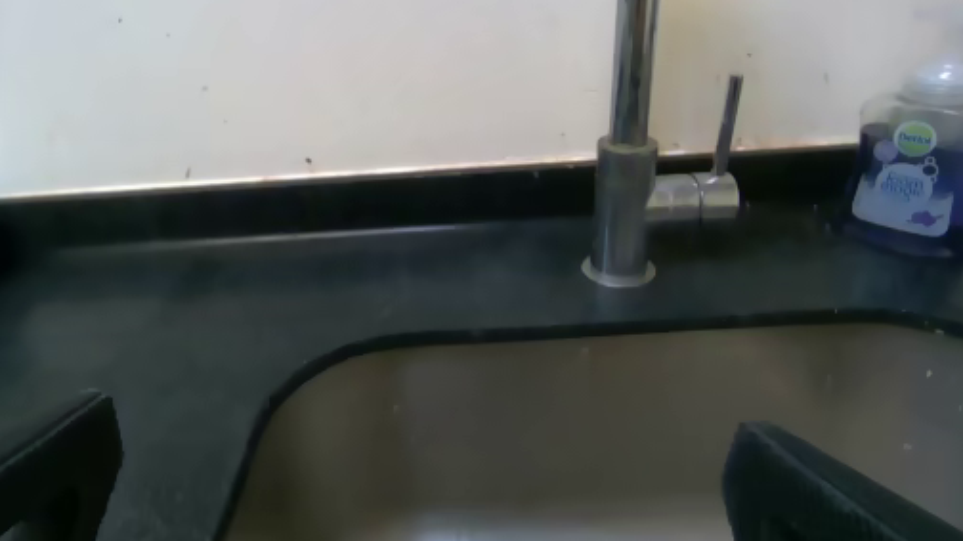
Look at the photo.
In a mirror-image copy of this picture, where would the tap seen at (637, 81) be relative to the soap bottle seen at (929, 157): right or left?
Right

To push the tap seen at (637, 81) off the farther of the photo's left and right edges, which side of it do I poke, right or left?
Right

